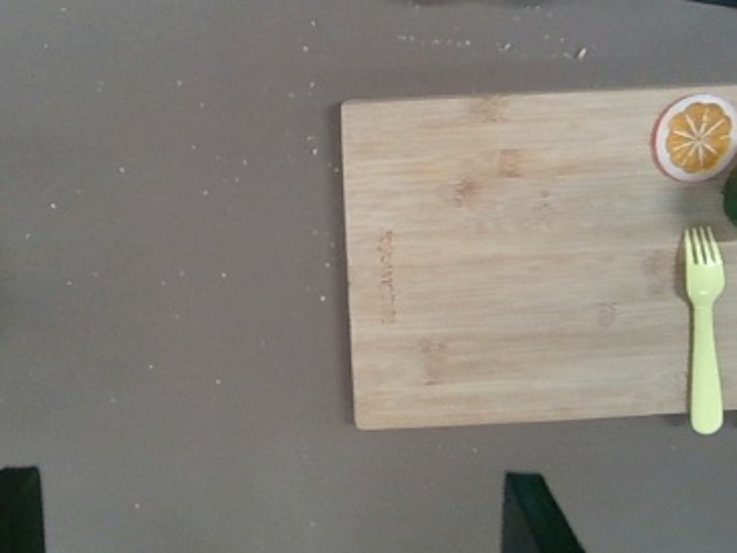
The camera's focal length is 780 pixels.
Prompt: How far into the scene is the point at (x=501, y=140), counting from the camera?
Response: 0.509 metres

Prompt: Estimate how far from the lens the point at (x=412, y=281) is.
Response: 0.539 metres

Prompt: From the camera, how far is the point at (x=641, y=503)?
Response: 0.627 metres

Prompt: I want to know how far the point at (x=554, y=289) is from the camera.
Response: 0.547 metres

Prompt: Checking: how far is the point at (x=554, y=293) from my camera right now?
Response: 0.547 metres

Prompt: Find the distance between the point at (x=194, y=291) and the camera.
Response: 0.549 metres

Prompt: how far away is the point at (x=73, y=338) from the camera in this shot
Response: 0.557 metres

